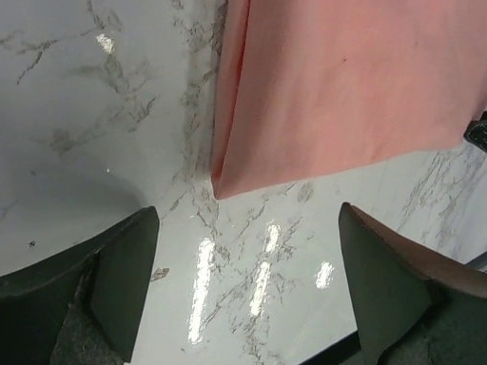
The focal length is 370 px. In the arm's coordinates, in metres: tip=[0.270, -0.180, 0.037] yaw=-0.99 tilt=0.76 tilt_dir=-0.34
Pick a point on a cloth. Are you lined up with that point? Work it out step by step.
Cloth: at (362, 45)
Spot straight below the gripper: (223, 199)
Offset right in the picture ≈ 0.067 m
Offset up in the picture ≈ 0.060 m
Picture right, in the arm's axes = (cos(yaw), sin(yaw)) = (cos(-0.99), sin(-0.99)) = (0.549, -0.836)
Picture up, in the arm's axes = (-sin(yaw), cos(yaw)) = (0.836, 0.549)
Move = offset right × picture right + offset up × picture up = 0.067 × (0.549, -0.836) + 0.060 × (0.836, 0.549) = (0.087, -0.023) m
Goal = tip + move = (0.270, -0.180) + (0.087, -0.023) = (0.357, -0.203) m
Length of the move = √(0.087² + (-0.023)²) = 0.090 m
Lined up (within 0.02 m)? 0.090 ≥ 0.02, so no
